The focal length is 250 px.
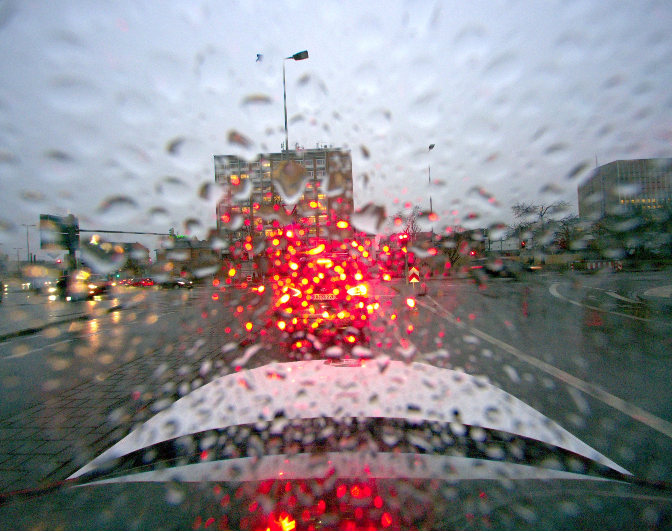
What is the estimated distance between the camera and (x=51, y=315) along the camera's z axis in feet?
36.0

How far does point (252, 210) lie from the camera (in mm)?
12262

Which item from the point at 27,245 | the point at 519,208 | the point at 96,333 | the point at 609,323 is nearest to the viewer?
the point at 609,323

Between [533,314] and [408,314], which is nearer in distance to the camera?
[533,314]

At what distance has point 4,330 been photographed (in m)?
7.69

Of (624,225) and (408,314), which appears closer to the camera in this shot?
(408,314)

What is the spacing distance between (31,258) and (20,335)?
7131 centimetres

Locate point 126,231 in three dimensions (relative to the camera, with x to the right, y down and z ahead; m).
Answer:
(-18.34, -2.70, 21.50)

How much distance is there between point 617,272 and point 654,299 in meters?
18.9

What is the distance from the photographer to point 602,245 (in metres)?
44.3

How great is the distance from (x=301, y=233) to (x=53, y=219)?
18593 millimetres

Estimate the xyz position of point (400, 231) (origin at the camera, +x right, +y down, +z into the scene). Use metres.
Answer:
(3.72, -1.99, 15.60)

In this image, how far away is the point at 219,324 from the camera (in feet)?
20.4

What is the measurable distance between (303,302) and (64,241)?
23.1m

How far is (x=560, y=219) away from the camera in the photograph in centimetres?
4410

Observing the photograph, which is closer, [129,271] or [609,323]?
[609,323]

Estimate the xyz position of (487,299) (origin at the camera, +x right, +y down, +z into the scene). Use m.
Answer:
(5.83, 1.41, 9.98)

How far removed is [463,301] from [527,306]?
1.97 meters

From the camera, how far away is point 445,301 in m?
11.9

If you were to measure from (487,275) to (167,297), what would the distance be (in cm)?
5856

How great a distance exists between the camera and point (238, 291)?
93.6 ft

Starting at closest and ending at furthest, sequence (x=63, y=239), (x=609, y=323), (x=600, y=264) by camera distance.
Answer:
(x=609, y=323)
(x=63, y=239)
(x=600, y=264)

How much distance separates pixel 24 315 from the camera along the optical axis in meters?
11.6
